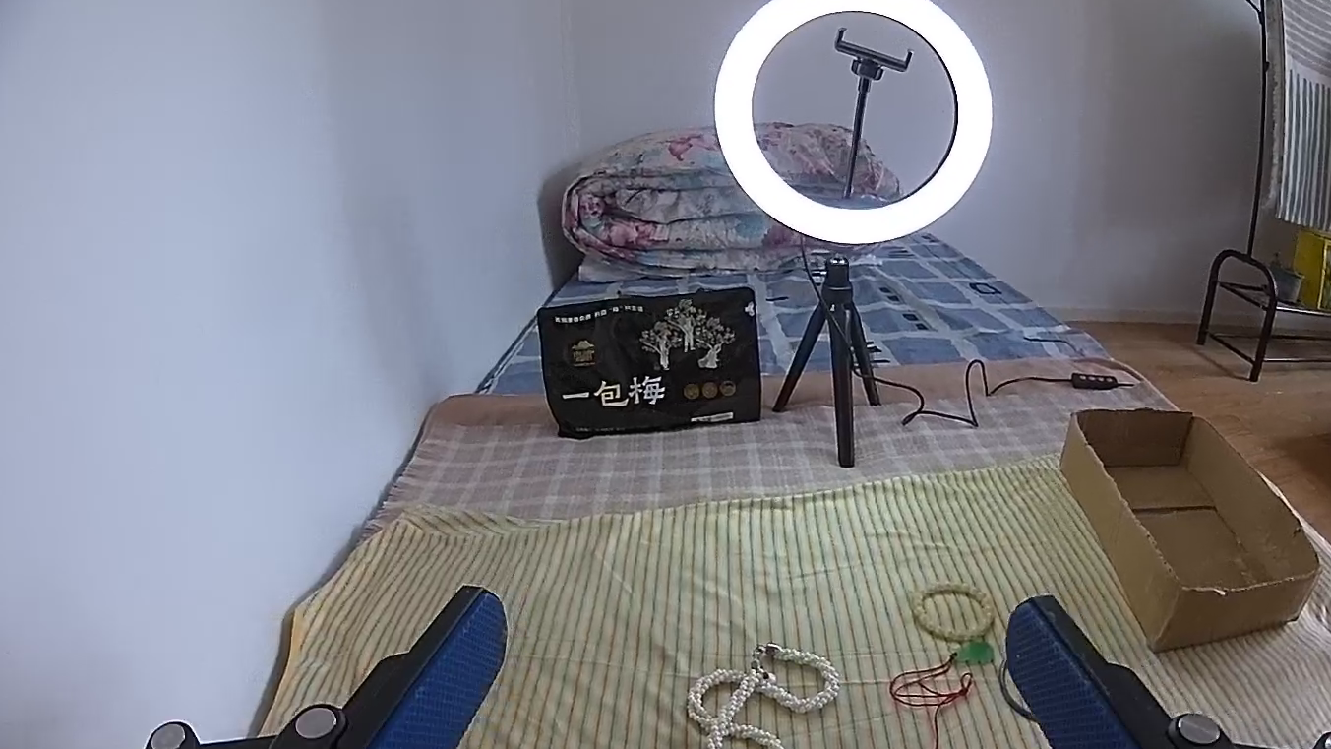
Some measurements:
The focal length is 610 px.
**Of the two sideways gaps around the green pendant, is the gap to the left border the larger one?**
yes

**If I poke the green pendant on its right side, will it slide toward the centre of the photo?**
yes

